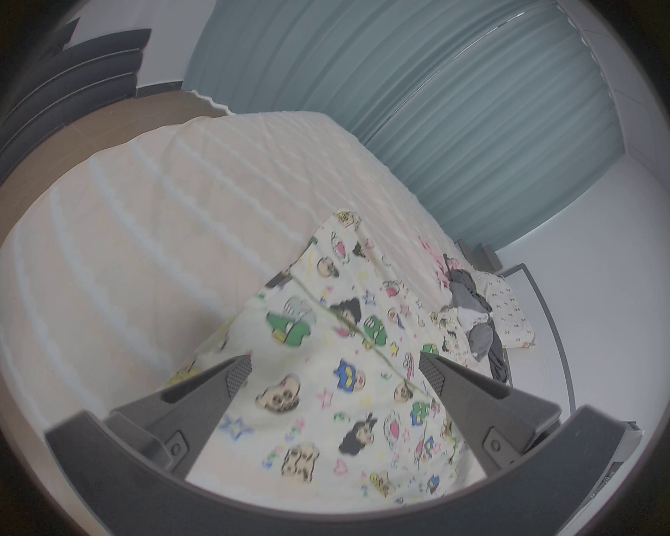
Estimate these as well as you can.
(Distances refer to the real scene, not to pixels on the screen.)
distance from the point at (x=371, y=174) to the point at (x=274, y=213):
60.3 centimetres.
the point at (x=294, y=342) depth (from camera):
19.5 centimetres.
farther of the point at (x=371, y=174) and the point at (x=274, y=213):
The point at (x=371, y=174).
